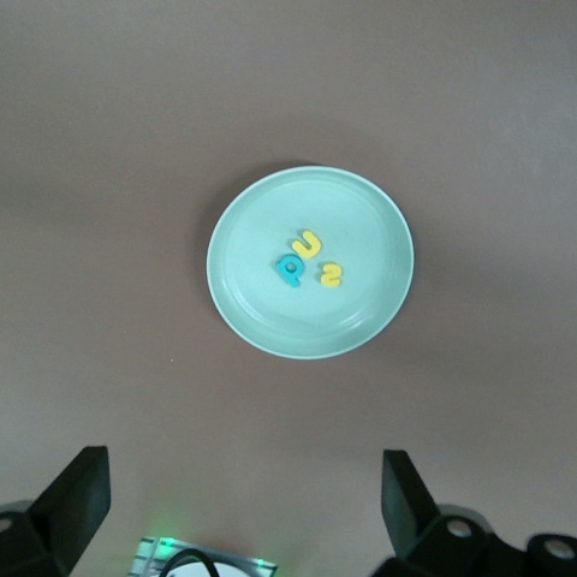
Question: How much more forward travel do the fingers need to be level with the blue plate at (299, 301)? In mm, please. No need to be exact. Reply in plain English.
Answer: 319 millimetres ahead.

Question: side-to-side offset of the blue plate at (299, 301) from fingertips
In mm, please. No need to be exact. Reply in plain English.
Answer: From here, 34 millimetres to the right.

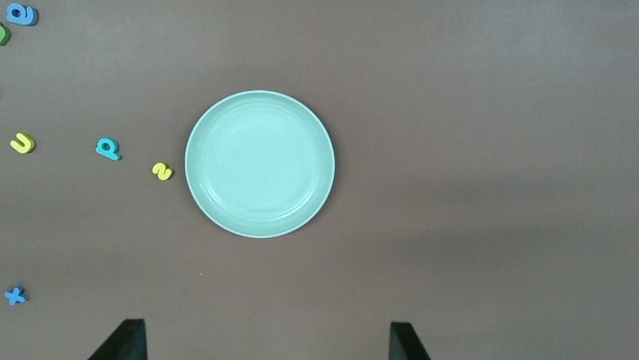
Question: How much more forward travel do the fingers need to be level with the green plate at (259, 156)? In mm, please. No need to be exact. Reply in plain English.
Answer: 409 millimetres ahead.

Question: side-to-side offset of the green plate at (259, 156) from fingertips
In mm, please. No need to be exact. Reply in plain English.
Answer: From here, 39 millimetres to the left.

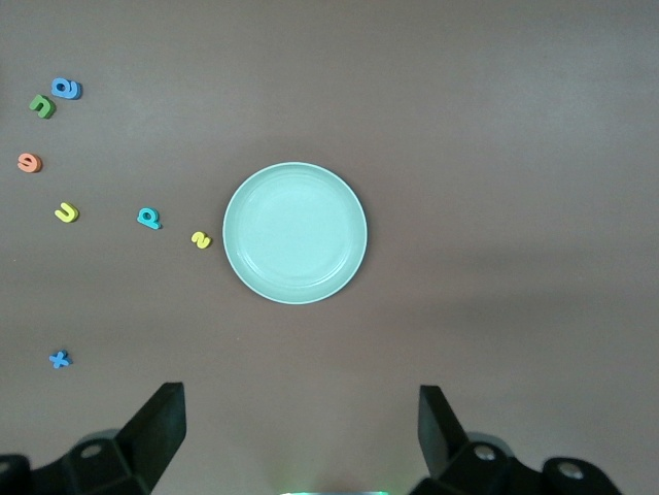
Question: How much more forward travel do the fingers need to be level with the blue plate at (293, 232)? In mm, please. No need to be exact. Reply in plain English.
Answer: 410 millimetres ahead.

Question: side-to-side offset of the blue plate at (293, 232) from fingertips
In mm, please. No need to be exact. Reply in plain English.
Answer: From here, 39 millimetres to the left.

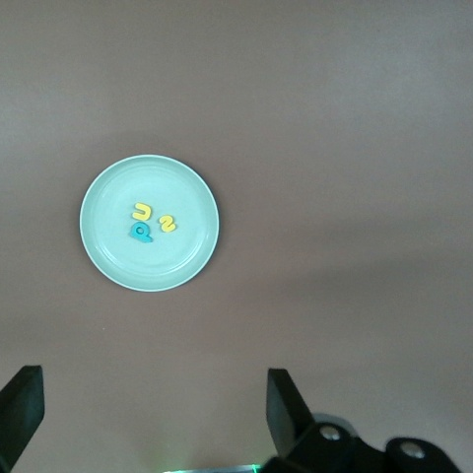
Question: How much more forward travel do the fingers need to be level with the blue plate at (143, 256)? In mm, please. No need to be exact. Reply in plain English.
Answer: 411 millimetres ahead.

Question: side-to-side offset of the blue plate at (143, 256) from fingertips
In mm, please. No need to be exact. Reply in plain English.
Answer: From here, 46 millimetres to the left.

